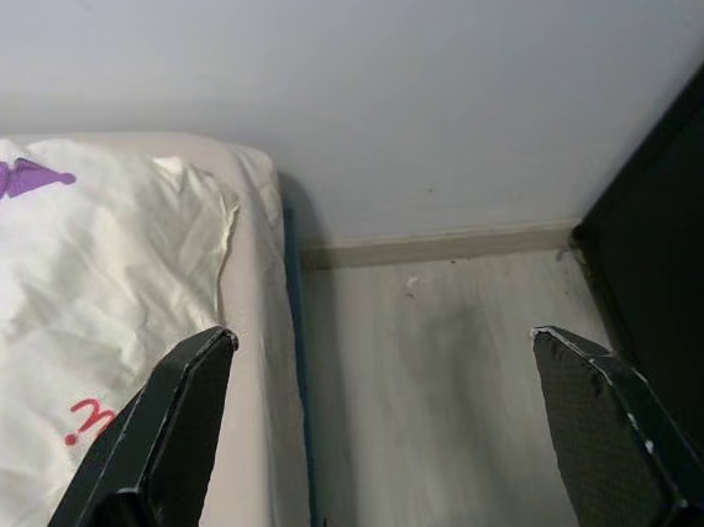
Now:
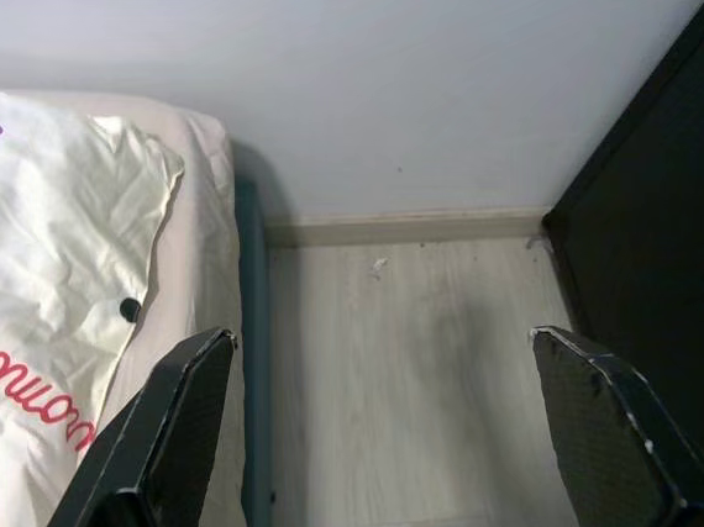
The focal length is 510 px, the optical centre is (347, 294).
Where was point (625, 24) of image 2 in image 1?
[662, 41]
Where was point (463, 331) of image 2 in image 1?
[500, 346]
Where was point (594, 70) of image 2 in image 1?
[629, 87]
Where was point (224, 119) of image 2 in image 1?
[269, 151]
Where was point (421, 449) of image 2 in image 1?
[467, 467]
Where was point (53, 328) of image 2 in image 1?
[135, 372]
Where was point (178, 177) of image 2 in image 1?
[235, 212]
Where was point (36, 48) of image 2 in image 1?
[88, 92]
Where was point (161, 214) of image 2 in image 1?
[223, 250]
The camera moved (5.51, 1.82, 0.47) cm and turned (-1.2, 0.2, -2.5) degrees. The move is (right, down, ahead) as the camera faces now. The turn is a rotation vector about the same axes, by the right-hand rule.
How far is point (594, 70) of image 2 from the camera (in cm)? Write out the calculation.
In image 1: (629, 87)
Lens distortion: small
Corrected for the turn = (629, 87) rotated by (1.2, -0.2, 2.5) degrees = (638, 87)
Disparity in x = 638 - 594 = 44 px
Pixels from centre = 638 - 347 = 291 px
Depth = (focal length · move right - pixels from centre · move ahead) / disparity = (510 · 5.51 - 291 · 0.47) / 44 = (2810.1 - 136.77) / 44 = 2673.33 / 44 = 60.8 cm
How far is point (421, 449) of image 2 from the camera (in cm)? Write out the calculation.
In image 1: (467, 467)
Lens distortion: small
Corrected for the turn = (467, 467) rotated by (1.2, -0.2, 2.5) degrees = (457, 460)
Disparity in x = 457 - 421 = 36 px
Pixels from centre = 457 - 347 = 110 px
Depth = (focal length · move right - pixels from centre · move ahead) / disparity = (510 · 5.51 - 110 · 0.47) / 36 = (2810.1 - 51.7) / 36 = 2758.4 / 36 = 76.6 cm
